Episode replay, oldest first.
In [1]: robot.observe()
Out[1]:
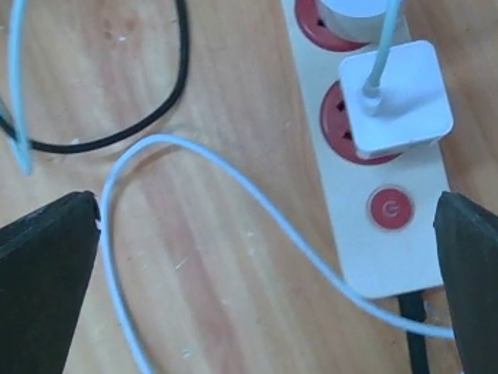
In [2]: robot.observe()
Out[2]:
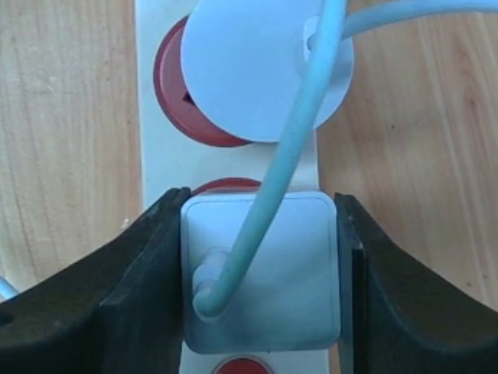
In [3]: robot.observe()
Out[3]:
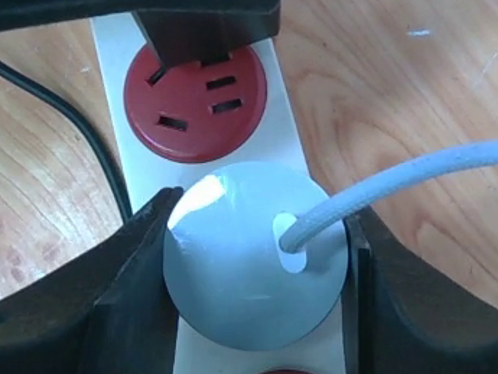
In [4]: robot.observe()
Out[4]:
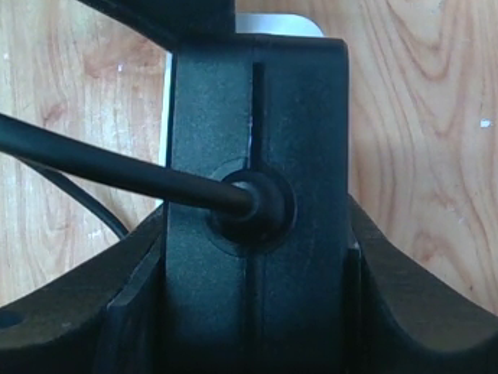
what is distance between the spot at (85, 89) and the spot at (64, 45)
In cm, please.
2 centimetres
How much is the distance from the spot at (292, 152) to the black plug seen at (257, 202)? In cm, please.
1 centimetre
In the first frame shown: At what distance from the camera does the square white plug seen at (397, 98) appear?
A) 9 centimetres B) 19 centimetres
B
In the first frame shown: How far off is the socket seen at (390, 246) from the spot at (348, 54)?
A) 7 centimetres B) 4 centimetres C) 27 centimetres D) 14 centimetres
A
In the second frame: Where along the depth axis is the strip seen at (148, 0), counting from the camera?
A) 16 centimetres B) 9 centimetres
A
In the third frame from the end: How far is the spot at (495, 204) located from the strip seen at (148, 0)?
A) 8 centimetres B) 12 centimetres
B
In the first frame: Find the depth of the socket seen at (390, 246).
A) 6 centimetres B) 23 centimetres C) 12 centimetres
B
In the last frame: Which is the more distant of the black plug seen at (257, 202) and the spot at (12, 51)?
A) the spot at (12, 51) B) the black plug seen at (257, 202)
A
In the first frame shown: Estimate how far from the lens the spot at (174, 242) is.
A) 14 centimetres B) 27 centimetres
B
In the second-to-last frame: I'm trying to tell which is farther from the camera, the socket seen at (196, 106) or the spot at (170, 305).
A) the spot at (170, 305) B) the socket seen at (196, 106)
B
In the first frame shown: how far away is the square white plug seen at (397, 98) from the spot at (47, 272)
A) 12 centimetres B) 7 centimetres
A
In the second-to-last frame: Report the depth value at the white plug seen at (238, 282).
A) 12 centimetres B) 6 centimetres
A
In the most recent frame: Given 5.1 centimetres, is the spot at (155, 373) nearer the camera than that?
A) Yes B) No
B
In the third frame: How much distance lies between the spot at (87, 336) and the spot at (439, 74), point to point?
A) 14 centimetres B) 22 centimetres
A
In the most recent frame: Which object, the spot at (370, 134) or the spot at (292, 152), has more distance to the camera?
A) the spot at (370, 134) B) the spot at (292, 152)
A
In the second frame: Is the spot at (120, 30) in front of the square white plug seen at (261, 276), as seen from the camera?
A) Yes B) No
B
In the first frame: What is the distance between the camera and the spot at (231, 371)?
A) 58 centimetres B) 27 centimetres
B
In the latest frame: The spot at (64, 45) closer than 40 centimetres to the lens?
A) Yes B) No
A
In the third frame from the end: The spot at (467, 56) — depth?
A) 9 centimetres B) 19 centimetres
B
